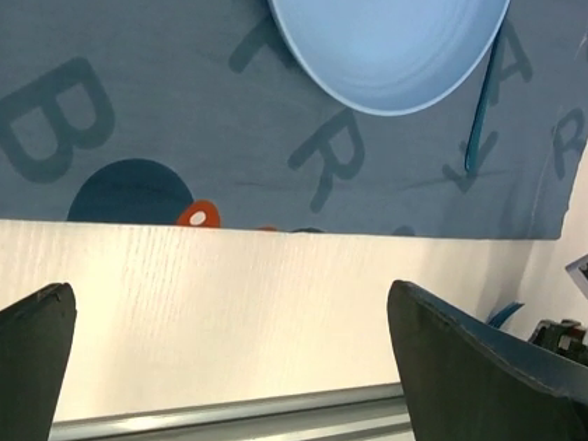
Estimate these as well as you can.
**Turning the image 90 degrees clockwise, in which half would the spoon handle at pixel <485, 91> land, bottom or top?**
Bottom.

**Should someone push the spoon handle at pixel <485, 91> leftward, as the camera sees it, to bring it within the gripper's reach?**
Yes.

